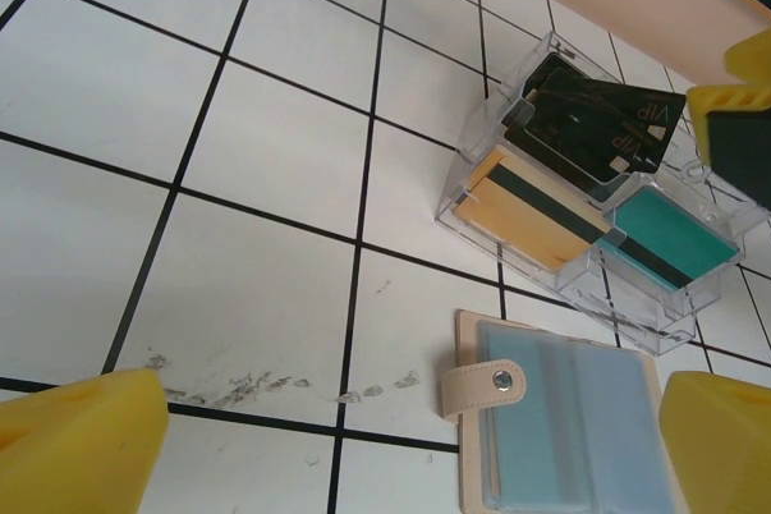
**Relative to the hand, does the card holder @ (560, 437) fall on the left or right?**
Right

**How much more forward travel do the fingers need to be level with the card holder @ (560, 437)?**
124 mm

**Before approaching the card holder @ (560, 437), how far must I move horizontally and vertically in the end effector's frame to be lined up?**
Right by 83 mm, down by 164 mm

